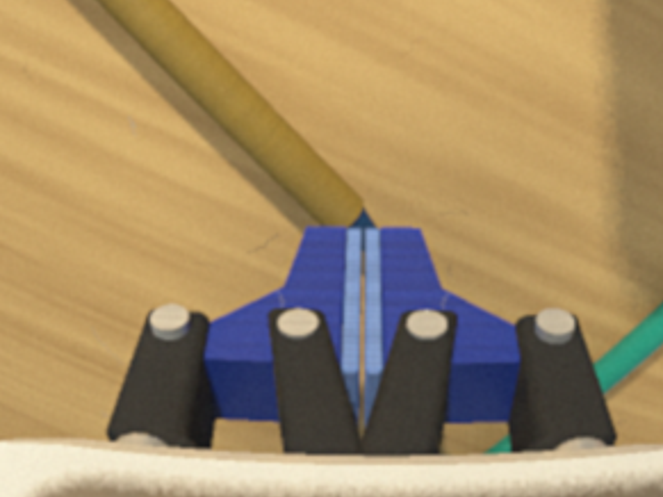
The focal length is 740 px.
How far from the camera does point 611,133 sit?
13.6cm

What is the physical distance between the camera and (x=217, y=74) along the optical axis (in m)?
0.123

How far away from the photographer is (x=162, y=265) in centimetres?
15.7

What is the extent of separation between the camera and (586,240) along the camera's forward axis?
0.494ft

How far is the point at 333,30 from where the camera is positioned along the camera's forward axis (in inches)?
4.97

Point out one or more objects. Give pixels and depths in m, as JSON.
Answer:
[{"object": "pen", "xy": [174, 39], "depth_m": 0.119}]
